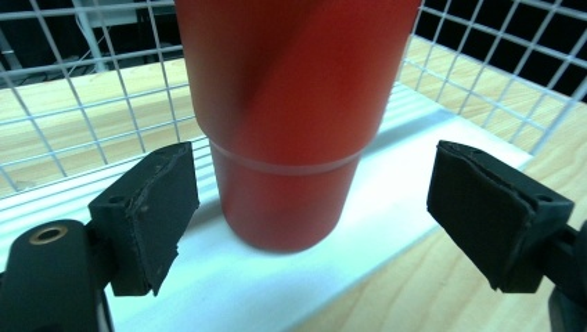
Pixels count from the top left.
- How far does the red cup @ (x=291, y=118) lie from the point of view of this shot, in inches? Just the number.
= 4
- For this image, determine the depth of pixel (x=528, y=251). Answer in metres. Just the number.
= 0.07
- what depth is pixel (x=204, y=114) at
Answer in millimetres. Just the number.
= 111
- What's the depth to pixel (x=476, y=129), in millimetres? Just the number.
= 287
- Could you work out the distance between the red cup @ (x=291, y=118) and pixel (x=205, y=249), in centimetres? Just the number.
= 10
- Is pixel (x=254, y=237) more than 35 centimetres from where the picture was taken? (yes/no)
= no
